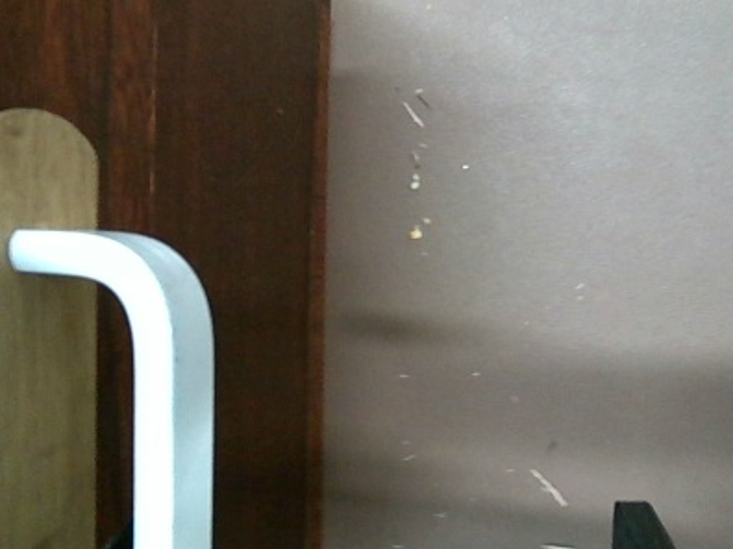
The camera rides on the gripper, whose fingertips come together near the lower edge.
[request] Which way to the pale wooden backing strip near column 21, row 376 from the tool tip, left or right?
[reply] left
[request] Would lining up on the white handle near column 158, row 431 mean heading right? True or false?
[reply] false
